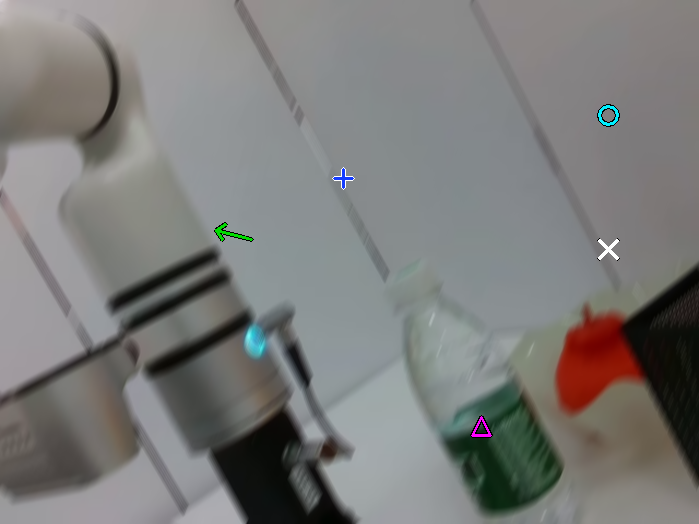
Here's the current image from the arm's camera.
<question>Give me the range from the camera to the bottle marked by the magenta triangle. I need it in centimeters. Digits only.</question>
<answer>37.8</answer>
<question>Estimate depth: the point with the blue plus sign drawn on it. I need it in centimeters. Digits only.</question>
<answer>95.8</answer>
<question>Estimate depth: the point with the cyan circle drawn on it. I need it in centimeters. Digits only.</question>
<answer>55.7</answer>
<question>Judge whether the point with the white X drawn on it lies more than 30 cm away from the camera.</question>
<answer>Yes</answer>
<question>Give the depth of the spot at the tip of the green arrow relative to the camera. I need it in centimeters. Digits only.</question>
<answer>90.2</answer>
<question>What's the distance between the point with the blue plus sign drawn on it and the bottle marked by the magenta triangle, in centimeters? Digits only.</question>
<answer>62.6</answer>
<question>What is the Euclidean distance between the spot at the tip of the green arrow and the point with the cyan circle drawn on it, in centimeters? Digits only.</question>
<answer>53.5</answer>
